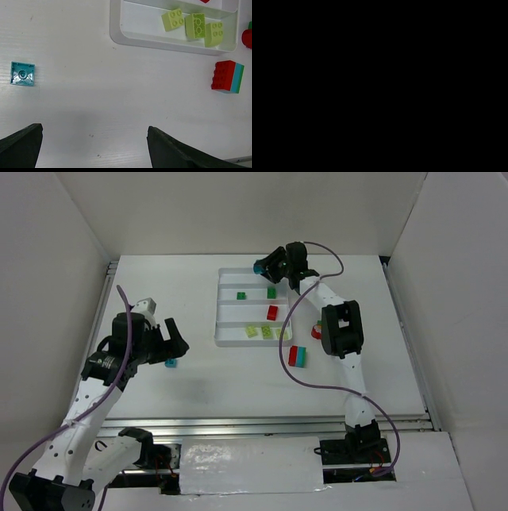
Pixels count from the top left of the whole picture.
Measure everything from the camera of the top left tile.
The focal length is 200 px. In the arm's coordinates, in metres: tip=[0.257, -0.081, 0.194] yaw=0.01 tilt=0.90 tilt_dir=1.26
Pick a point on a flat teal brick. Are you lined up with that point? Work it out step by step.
Flat teal brick: pixel (22, 73)
Spot straight below the gripper: (57, 112)
Offset right in the image ≈ -0.051 m
Offset up in the image ≈ 0.060 m
Image right, in the arm's axes = (cos(yaw), sin(yaw)) = (cos(0.01), sin(0.01)) = (1.000, 0.010)
Image up, in the arm's axes = (-sin(yaw), cos(yaw)) = (-0.010, 1.000)
Move = offset right × image right + offset up × image up = -0.051 × (1.000, 0.010) + 0.060 × (-0.010, 1.000) = (-0.052, 0.059) m
New position = tip + move = (0.257, -0.081) + (-0.052, 0.059) = (0.205, -0.022) m
Length of the move = √((-0.052)² + 0.059²) = 0.079 m
Lined up (within 0.02 m)? 0.079 ≥ 0.02, so no
